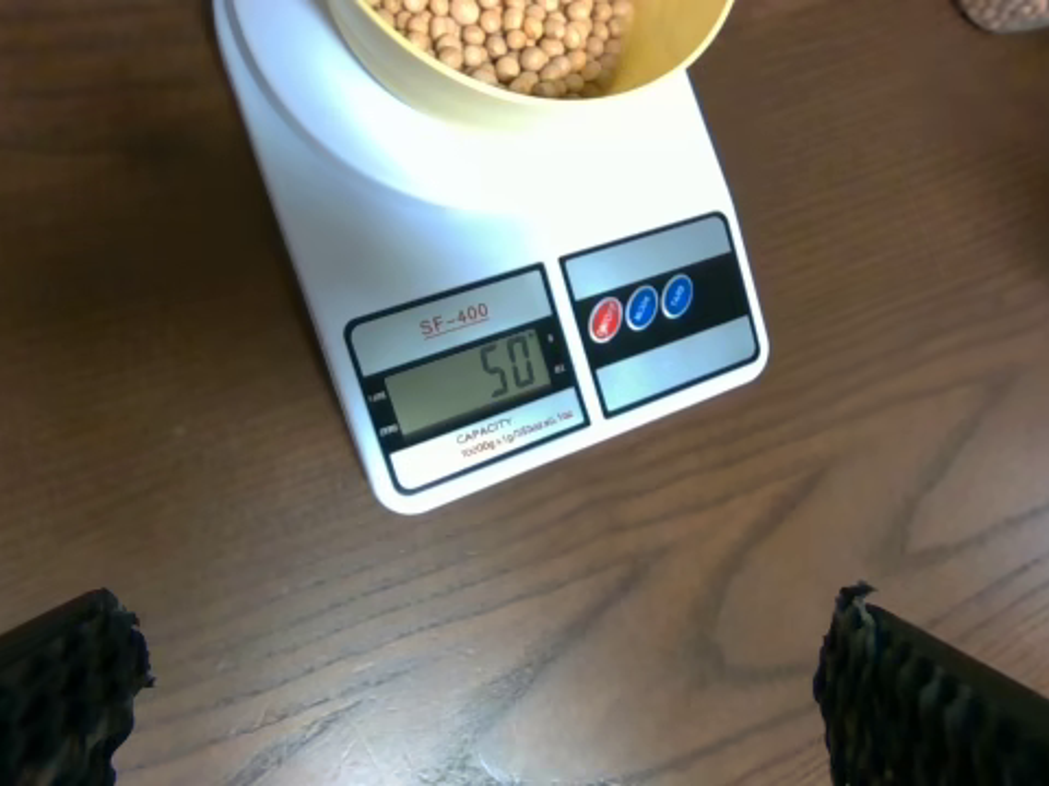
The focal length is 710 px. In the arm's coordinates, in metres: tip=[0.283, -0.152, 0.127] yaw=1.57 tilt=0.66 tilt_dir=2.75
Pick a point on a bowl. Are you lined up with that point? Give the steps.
Bowl: at (536, 46)
Going straight down, the gripper lands at: (357, 560)
Offset right in the image ≈ 0.038 m
Offset up in the image ≈ 0.148 m
Image right, in the arm's axes = (cos(yaw), sin(yaw)) = (cos(1.57), sin(1.57)) = (0.001, 1.000)
Image up, in the arm's axes = (-sin(yaw), cos(yaw)) = (-1.000, 0.001)
Move = offset right × image right + offset up × image up = 0.038 × (0.001, 1.000) + 0.148 × (-1.000, 0.001) = (-0.148, 0.038) m
New position = tip + move = (0.283, -0.152) + (-0.148, 0.038) = (0.135, -0.114) m
Length of the move = √((-0.148)² + 0.038²) = 0.153 m
Lined up (within 0.02 m)? 0.153 ≥ 0.02, so no
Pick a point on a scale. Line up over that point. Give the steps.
Scale: at (503, 308)
Going straight down, the gripper lands at: (357, 560)
Offset right in the image ≈ 0.040 m
Offset up in the image ≈ 0.079 m
Image right, in the arm's axes = (cos(yaw), sin(yaw)) = (cos(1.57), sin(1.57)) = (0.001, 1.000)
Image up, in the arm's axes = (-sin(yaw), cos(yaw)) = (-1.000, 0.001)
Move = offset right × image right + offset up × image up = 0.040 × (0.001, 1.000) + 0.079 × (-1.000, 0.001) = (-0.079, 0.040) m
New position = tip + move = (0.283, -0.152) + (-0.079, 0.040) = (0.204, -0.112) m
Length of the move = √((-0.079)² + 0.040²) = 0.089 m
Lined up before the move (within 0.02 m)? 0.089 ≥ 0.02, so no
